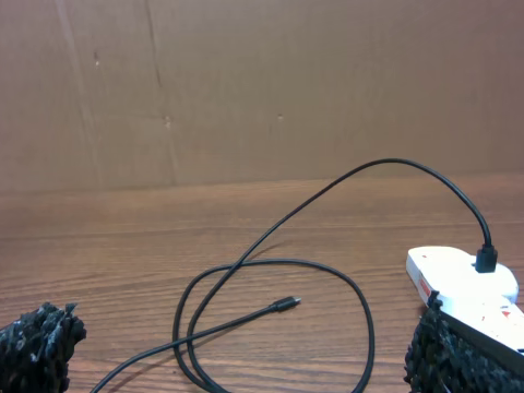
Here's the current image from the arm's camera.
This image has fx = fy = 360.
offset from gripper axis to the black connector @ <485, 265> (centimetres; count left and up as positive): -19.2, -9.8
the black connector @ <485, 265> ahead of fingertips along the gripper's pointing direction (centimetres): 16.3
